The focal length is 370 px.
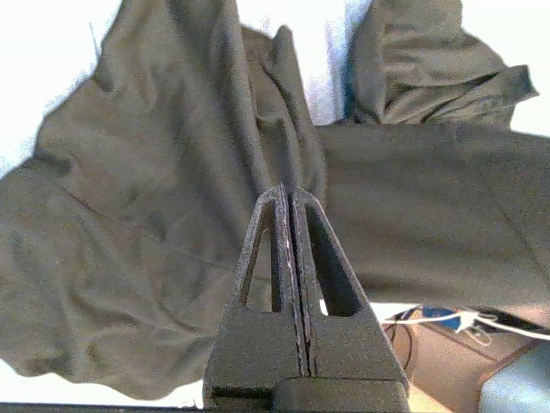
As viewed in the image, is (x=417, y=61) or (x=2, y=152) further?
(x=417, y=61)

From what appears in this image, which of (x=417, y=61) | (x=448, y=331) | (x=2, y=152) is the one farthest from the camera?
(x=448, y=331)

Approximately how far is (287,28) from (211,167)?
0.399 feet

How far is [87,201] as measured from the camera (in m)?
0.226

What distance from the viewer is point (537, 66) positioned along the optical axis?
0.492 meters

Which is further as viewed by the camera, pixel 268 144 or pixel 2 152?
pixel 268 144

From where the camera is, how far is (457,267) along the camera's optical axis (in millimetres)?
259

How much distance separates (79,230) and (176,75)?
0.117 m

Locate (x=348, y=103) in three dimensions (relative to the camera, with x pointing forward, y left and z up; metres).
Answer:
(0.331, -0.064, 0.090)

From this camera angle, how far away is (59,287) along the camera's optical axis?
212 millimetres

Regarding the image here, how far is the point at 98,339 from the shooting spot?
0.745 ft

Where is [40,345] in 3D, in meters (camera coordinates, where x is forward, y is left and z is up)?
(0.212, 0.138, -0.082)

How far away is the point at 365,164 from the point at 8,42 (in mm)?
243

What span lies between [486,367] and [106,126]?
1248 millimetres

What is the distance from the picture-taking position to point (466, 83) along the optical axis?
386mm

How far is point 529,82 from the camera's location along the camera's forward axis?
39.2 centimetres

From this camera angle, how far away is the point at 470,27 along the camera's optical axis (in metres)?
0.410

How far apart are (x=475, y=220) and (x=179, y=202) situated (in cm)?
20.3

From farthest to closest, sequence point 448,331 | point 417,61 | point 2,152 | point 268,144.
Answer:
point 448,331 > point 417,61 > point 268,144 > point 2,152

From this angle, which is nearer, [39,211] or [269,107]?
[39,211]

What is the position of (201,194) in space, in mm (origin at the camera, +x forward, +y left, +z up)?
(252, 49, 9)

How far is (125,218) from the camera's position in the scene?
0.786 feet

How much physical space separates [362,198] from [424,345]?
1.228 meters
